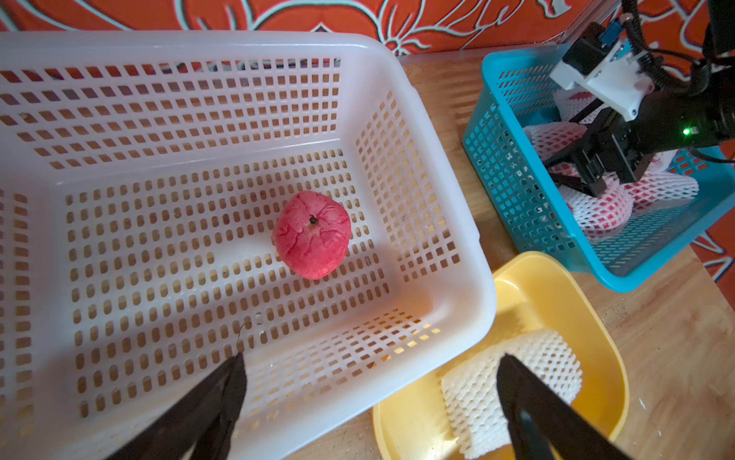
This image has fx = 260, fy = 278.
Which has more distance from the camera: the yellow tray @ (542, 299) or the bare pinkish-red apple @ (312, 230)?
yellow tray

